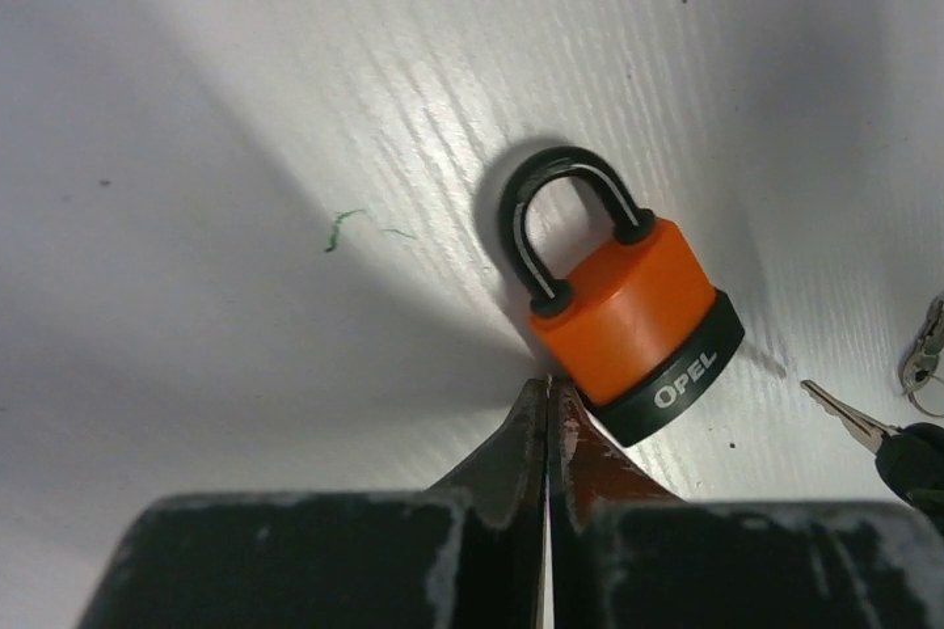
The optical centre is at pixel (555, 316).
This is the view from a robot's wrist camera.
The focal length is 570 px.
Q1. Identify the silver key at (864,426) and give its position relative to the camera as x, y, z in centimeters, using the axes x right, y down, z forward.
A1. (9.9, 3.5, 18.0)

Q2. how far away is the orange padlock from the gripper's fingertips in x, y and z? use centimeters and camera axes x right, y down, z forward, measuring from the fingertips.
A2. (2.1, -1.6, -1.9)

